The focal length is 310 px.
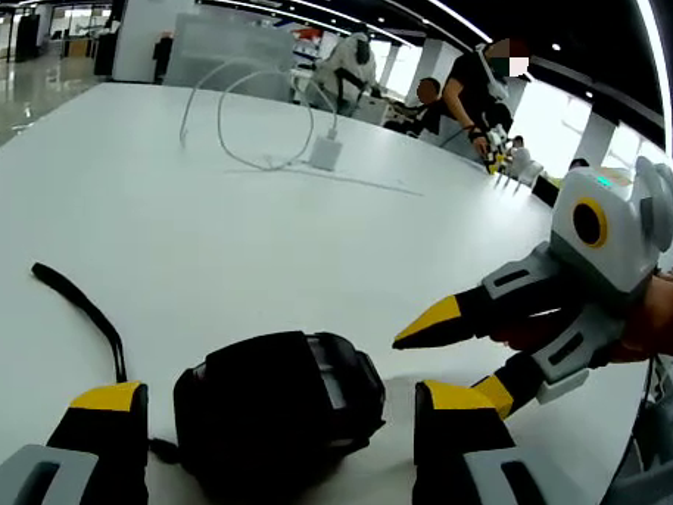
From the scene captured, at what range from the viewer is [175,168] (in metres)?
0.365

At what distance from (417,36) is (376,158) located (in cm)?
667.0

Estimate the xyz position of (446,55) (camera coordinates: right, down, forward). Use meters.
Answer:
(2.374, -3.904, 5.112)

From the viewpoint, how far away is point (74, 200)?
0.785 feet

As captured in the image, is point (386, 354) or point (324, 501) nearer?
point (324, 501)

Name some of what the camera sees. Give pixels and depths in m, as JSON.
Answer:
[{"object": "tape measure", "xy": [279, 417], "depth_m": 0.087}]

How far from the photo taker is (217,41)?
866 millimetres

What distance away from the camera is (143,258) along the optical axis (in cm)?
22.3

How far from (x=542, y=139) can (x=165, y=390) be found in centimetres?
612.4

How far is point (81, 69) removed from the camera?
3.132 metres

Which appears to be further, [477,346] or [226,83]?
[226,83]

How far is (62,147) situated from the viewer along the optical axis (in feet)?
1.018

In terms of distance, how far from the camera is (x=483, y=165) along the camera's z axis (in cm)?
150.6

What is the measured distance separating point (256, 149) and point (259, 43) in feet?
2.491

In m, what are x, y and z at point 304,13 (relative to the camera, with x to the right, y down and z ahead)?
(-0.499, -5.029, 5.166)

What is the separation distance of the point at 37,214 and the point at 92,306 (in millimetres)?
164

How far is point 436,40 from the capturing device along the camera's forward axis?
5042mm

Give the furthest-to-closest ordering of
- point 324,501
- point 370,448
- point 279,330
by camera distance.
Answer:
point 279,330 → point 370,448 → point 324,501
